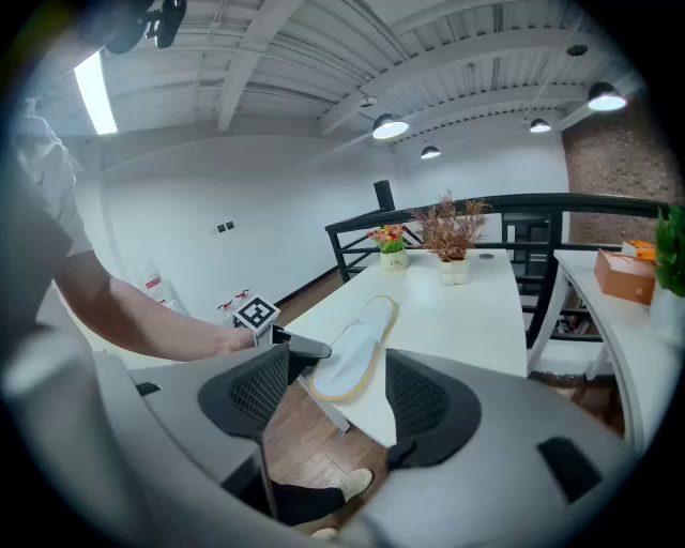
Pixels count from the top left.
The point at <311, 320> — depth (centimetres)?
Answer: The depth is 52.4 centimetres.
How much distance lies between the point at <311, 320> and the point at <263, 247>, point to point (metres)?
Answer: 2.206 metres or so.
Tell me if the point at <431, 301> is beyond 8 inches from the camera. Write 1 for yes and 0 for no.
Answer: 1
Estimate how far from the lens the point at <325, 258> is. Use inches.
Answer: 127.5 inches or so.
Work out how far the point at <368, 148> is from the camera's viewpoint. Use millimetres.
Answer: It's roughly 4216 millimetres from the lens.
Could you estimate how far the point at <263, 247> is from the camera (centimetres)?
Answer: It's roughly 235.6 centimetres from the lens.
